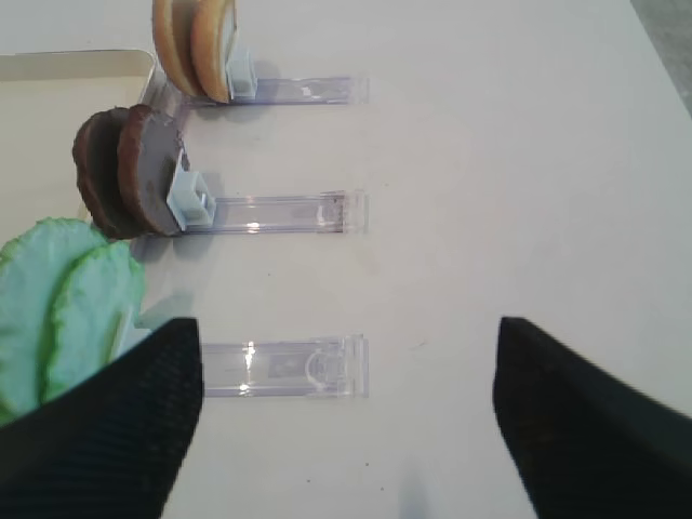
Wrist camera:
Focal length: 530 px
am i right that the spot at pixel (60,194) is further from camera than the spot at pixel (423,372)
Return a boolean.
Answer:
True
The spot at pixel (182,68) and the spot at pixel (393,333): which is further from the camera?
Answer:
spot at pixel (182,68)
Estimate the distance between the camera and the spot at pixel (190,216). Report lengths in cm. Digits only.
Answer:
40
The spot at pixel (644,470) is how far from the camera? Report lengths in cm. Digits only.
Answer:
6
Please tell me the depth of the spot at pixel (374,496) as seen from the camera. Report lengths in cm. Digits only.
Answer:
29
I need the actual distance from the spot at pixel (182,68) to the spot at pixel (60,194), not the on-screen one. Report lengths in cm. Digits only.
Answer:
15
